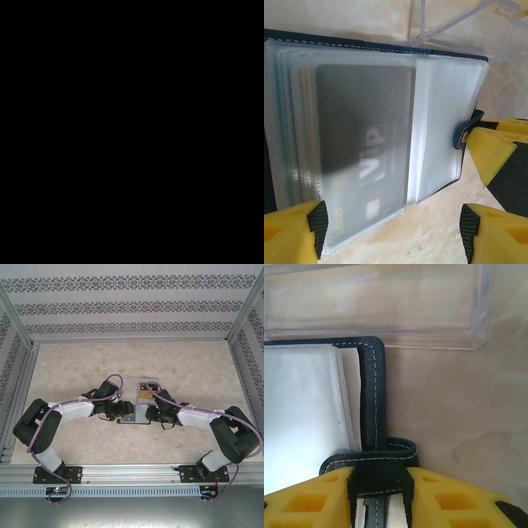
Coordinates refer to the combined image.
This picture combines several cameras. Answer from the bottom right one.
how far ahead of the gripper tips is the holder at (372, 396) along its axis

1.2 centimeters

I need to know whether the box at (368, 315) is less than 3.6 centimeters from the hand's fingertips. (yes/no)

No

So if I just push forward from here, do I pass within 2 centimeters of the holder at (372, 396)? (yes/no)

No

